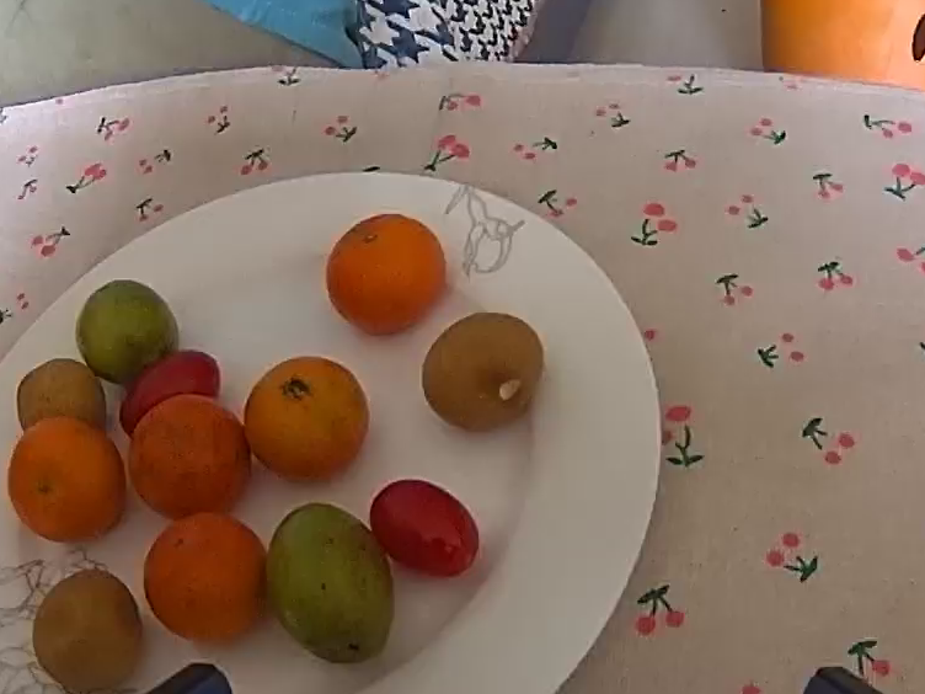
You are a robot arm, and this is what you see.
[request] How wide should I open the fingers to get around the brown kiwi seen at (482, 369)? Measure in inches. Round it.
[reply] ~1 inch
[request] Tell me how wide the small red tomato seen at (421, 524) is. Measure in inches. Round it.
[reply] ~1 inch
